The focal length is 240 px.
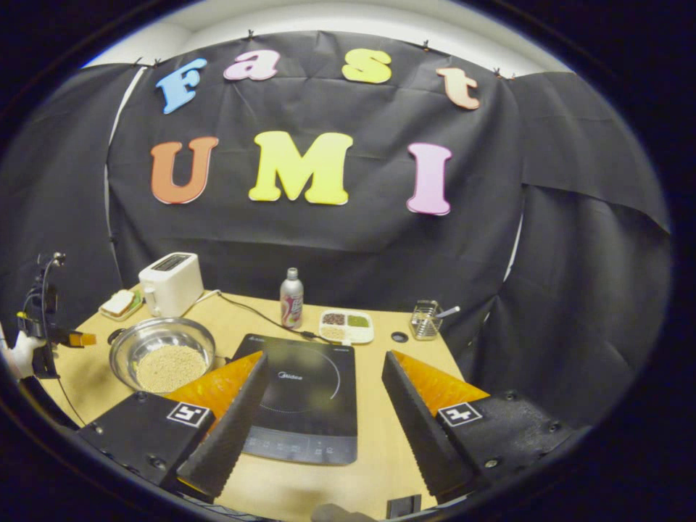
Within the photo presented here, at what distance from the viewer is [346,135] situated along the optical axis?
72.3cm

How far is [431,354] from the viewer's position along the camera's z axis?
56.5 centimetres

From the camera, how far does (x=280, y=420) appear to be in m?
0.28

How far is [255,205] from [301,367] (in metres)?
0.62

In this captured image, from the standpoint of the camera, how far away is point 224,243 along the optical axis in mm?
796

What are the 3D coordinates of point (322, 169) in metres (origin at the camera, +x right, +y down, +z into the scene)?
(-0.080, -0.360, 0.751)

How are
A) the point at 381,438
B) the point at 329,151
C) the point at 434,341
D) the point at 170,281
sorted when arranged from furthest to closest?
the point at 329,151, the point at 434,341, the point at 170,281, the point at 381,438

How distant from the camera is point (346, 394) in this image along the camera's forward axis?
1.210 feet

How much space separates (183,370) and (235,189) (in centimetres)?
68.7

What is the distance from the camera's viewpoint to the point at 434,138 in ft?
2.36

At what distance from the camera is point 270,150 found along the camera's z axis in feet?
2.36

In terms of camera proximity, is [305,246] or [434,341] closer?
[434,341]

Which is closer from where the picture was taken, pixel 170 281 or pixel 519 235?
pixel 170 281

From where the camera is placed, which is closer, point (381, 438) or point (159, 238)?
point (381, 438)

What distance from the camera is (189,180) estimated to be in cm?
70.7

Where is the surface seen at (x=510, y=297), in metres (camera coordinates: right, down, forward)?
(0.659, 0.159, 0.766)

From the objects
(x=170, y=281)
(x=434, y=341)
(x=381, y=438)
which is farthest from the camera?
(x=434, y=341)

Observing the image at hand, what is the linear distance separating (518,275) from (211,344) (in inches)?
40.31

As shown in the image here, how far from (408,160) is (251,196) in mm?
579

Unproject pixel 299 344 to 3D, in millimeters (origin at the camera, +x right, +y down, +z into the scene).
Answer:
(-109, 221, 509)

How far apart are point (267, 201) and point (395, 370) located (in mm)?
779

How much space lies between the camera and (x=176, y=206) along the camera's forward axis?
0.73 m

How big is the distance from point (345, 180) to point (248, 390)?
0.78 m
